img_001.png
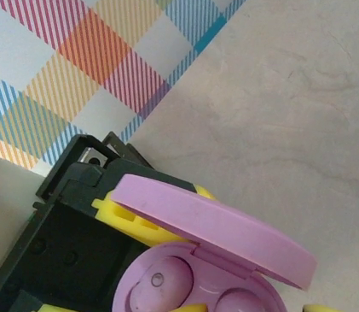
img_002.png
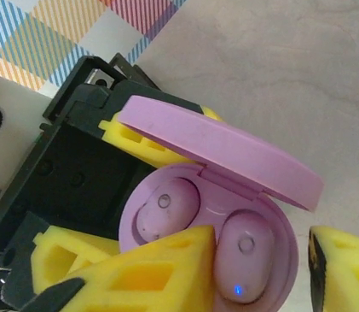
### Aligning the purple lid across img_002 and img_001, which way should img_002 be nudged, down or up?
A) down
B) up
A) down

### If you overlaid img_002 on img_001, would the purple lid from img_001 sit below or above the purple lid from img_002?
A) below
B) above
A) below

